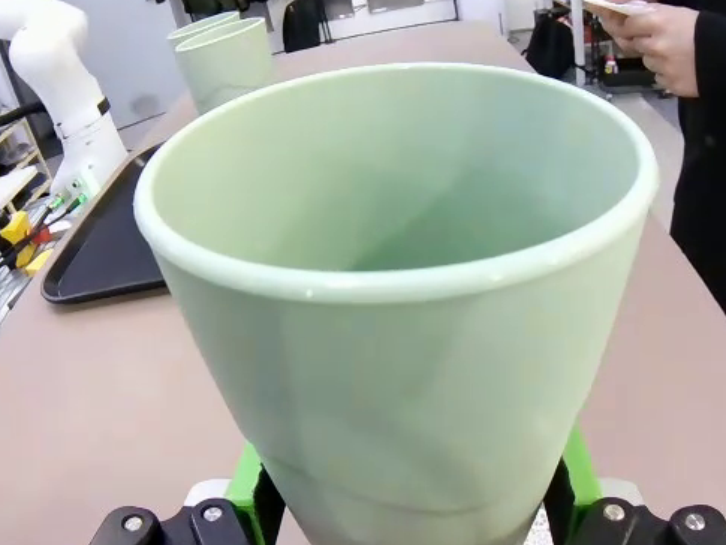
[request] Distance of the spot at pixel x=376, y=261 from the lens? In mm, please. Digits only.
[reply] 133
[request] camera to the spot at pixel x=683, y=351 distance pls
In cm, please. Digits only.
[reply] 26.7
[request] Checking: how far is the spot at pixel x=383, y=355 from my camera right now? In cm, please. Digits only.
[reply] 6.6
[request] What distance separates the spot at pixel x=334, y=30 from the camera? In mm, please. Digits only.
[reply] 4078
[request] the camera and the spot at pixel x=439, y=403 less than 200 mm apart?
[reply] Yes.
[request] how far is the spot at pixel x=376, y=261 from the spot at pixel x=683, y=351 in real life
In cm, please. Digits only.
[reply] 22.6
